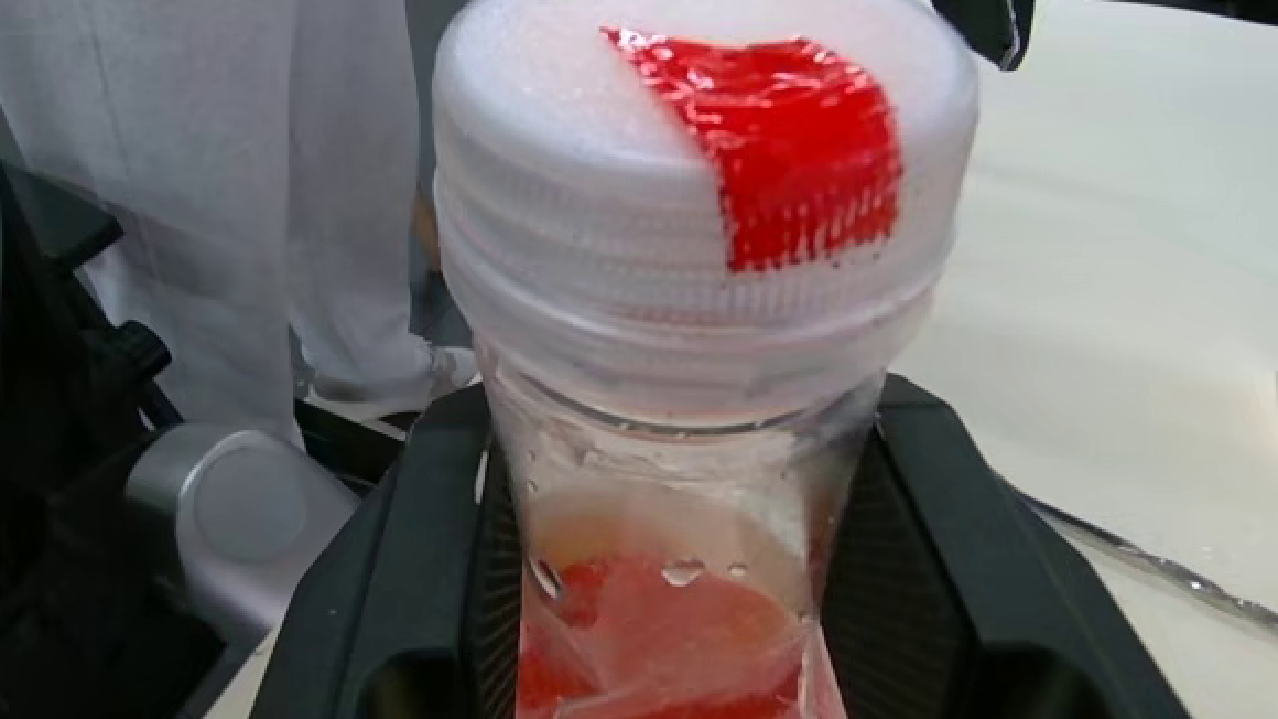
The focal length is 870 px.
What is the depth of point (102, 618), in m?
0.37
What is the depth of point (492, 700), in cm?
6.7
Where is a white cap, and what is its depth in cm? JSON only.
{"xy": [585, 252], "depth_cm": 5.7}
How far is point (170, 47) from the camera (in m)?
0.68
